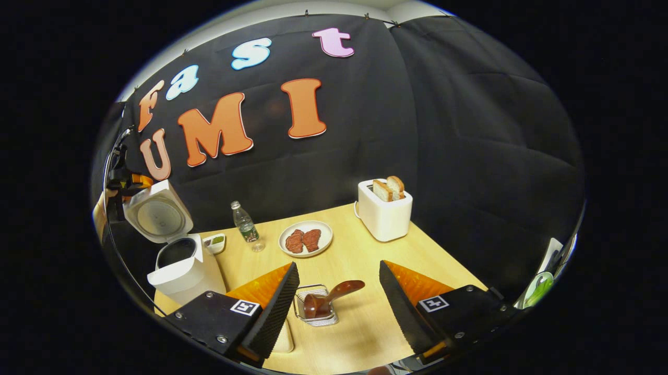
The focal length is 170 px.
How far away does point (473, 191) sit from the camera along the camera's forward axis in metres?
0.509

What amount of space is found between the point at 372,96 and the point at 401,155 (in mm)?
357

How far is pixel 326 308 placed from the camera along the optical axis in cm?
23.7

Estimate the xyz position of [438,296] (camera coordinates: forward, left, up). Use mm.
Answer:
(63, -60, -69)

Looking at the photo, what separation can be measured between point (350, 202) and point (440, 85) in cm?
80.1

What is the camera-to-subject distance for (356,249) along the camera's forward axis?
1.626 feet

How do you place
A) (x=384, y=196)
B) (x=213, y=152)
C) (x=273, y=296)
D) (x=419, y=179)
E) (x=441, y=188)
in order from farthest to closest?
(x=419, y=179)
(x=441, y=188)
(x=213, y=152)
(x=384, y=196)
(x=273, y=296)

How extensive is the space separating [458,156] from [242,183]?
0.944 m

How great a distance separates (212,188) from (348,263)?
0.688 metres

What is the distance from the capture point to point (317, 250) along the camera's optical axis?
1.605 feet

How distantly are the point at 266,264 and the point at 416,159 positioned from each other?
0.880 m

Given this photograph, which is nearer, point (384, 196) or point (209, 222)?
point (384, 196)

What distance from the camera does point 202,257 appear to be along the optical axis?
313 millimetres

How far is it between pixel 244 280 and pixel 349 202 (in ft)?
2.040

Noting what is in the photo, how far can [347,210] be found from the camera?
2.428 ft

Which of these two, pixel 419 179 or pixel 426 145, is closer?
pixel 426 145

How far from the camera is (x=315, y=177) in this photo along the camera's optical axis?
29.16 inches

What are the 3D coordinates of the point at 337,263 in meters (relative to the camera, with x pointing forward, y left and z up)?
(0.450, -0.008, -0.240)

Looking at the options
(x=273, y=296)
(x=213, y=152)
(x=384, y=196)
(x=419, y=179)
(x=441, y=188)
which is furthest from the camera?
(x=419, y=179)

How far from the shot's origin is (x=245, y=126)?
56.7 cm

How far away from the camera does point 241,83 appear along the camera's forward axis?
0.475 meters

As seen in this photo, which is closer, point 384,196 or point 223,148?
point 384,196

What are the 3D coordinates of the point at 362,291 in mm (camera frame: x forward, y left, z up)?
(341, -69, -281)
